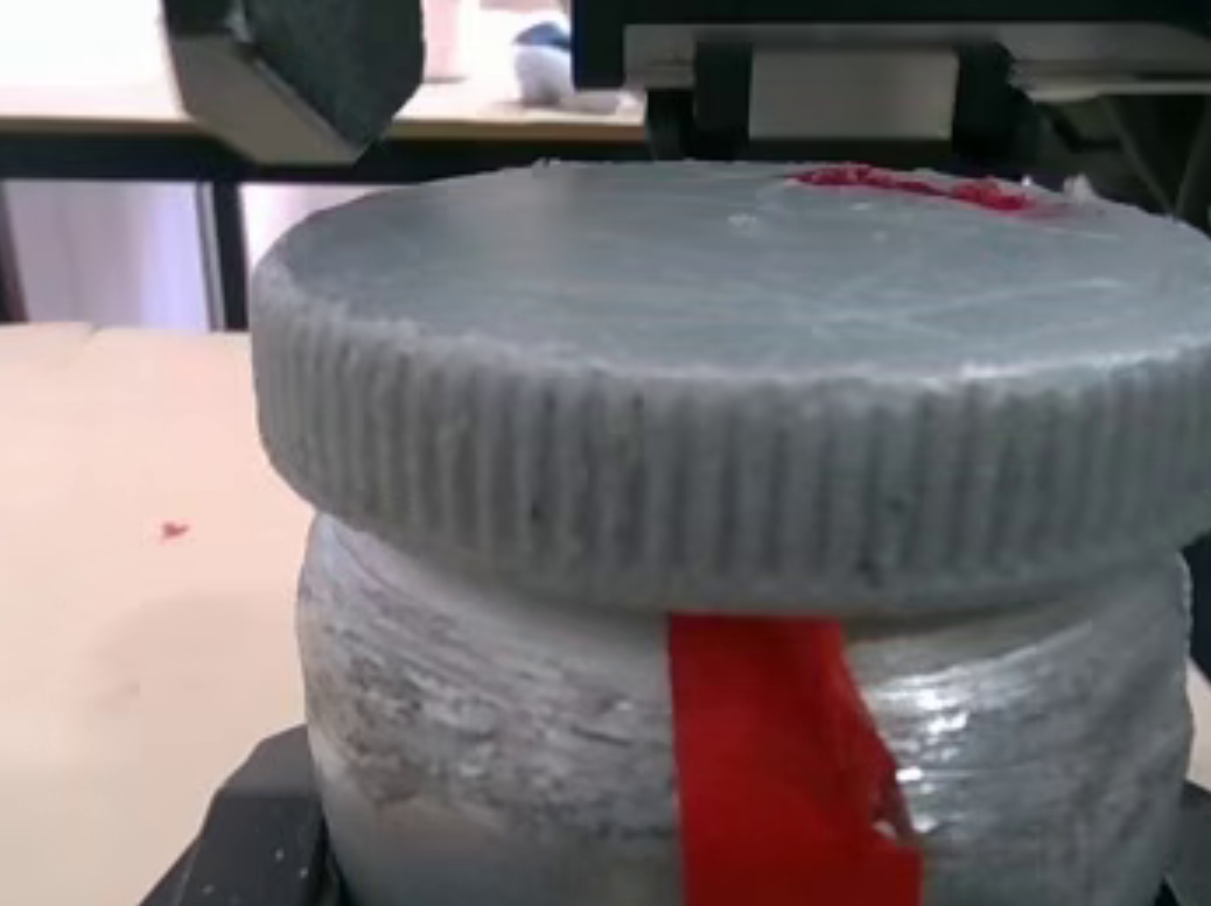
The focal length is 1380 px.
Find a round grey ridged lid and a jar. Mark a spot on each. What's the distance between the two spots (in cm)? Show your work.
Round grey ridged lid: at (677, 386), depth ≈ 5.4 cm
Jar: at (593, 411), depth ≈ 5.5 cm
Difference across the image ≈ 0.3 cm
Depth difference = 5.5 - 5.4 = 0.1 cm
Total distance = √(difference across the image² + depth difference²) = √(0.3² + 0.1²) = 0.3 cm
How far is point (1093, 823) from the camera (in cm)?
6.3
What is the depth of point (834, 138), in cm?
12.9
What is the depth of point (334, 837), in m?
0.073
